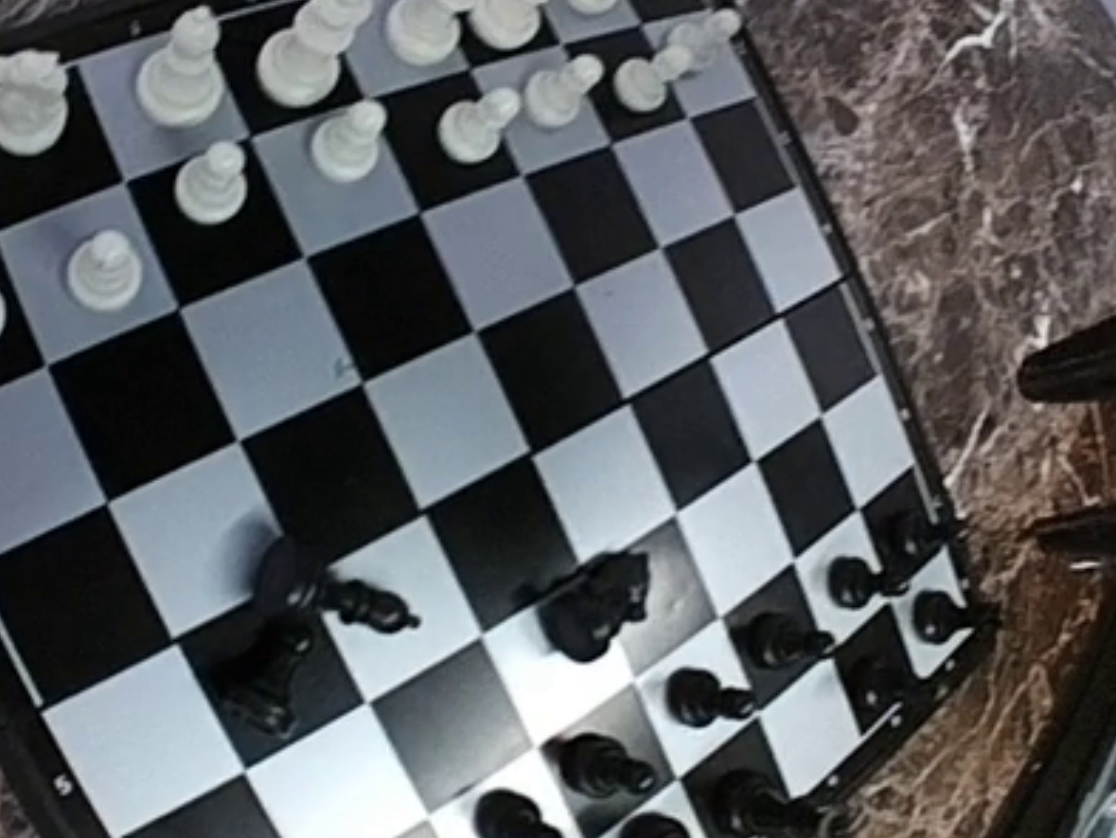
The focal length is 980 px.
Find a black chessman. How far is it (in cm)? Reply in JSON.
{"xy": [288, 589], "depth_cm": 19.7}
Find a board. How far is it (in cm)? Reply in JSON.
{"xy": [469, 379], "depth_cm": 23.2}
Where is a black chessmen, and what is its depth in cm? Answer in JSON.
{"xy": [597, 768], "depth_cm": 22.1}
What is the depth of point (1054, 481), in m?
0.352
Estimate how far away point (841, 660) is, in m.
0.267
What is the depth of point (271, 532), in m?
0.208
